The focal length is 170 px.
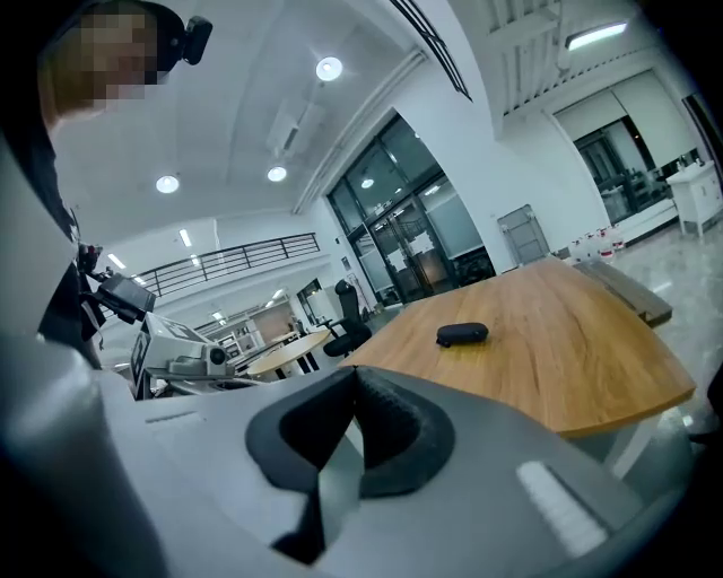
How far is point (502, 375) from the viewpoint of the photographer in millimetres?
259

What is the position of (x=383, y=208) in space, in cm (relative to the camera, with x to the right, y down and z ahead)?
(63.9, -191.5, 405.5)

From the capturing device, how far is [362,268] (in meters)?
5.202

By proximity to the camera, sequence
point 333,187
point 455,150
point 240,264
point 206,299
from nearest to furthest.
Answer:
point 455,150
point 206,299
point 240,264
point 333,187

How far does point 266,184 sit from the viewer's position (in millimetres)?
4038

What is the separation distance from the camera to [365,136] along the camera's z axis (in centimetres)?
327.9

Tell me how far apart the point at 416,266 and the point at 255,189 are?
189.33 inches

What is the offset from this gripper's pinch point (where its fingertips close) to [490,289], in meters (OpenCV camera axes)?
(0.655, -0.028, 0.606)

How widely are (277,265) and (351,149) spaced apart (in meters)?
3.653

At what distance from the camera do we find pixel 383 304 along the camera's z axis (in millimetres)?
5160

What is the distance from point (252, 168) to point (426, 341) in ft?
16.596

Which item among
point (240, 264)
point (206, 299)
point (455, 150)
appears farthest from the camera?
point (240, 264)

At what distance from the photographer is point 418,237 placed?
378.9cm

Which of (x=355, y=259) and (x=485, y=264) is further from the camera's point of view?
(x=355, y=259)

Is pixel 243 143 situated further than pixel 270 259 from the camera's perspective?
No

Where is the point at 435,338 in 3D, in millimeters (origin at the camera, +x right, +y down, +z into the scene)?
(281, 195, 574)

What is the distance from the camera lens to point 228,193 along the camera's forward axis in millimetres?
3531

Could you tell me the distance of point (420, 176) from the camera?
318.0 cm

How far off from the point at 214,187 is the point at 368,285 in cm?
495.2

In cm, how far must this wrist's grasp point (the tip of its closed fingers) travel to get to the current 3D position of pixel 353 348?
190.6

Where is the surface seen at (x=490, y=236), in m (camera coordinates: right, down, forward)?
(2.341, -0.848, 2.515)

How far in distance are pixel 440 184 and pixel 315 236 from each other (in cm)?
405.5

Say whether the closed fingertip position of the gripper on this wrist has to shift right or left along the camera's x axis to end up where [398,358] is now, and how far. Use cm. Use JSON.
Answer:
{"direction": "right", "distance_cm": 14.8}

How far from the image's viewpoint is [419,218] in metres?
3.621

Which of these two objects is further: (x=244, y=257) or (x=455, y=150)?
(x=244, y=257)

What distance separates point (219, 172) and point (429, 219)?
4942mm

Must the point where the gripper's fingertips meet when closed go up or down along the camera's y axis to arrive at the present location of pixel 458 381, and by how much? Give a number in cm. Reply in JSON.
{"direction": "down", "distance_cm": 16.2}
